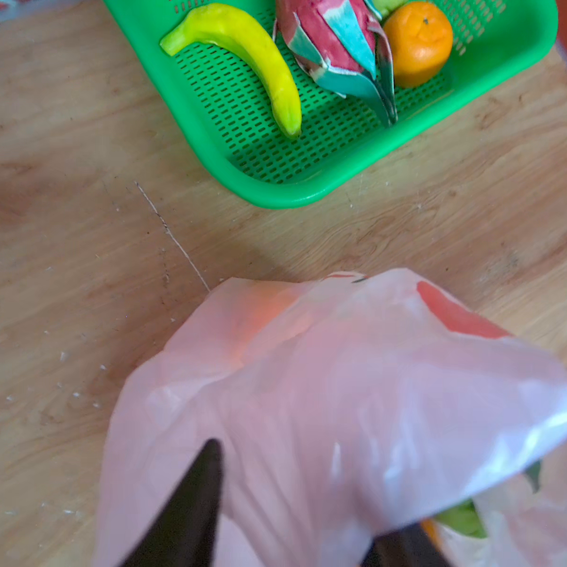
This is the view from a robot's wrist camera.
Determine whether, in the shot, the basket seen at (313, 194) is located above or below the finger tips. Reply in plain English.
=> In the shot, the basket seen at (313, 194) is above the finger tips.
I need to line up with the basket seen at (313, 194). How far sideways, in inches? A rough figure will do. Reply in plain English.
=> The left/right gap between the gripper fingers and the basket seen at (313, 194) measures 1 in to the right.
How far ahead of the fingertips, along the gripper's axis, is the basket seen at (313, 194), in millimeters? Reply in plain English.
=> For the fingertips to be even with the basket seen at (313, 194), the arm must advance 163 mm.
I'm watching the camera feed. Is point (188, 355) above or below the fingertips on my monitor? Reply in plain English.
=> In the photo, point (188, 355) is above the fingertips.
